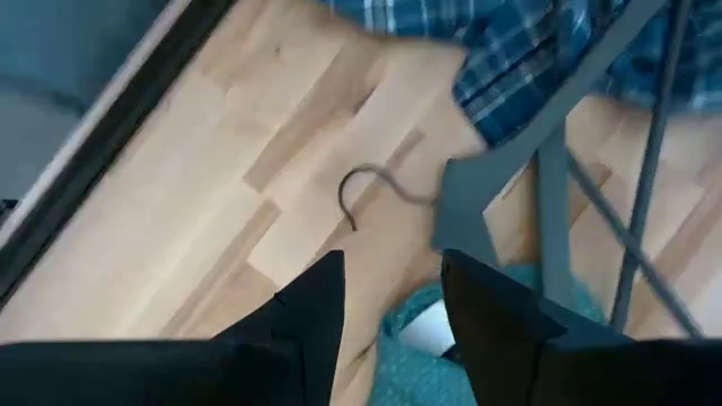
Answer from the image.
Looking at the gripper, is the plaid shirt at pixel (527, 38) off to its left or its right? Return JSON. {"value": "right"}
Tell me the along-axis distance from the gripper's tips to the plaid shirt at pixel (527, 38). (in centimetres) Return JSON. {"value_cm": 21}
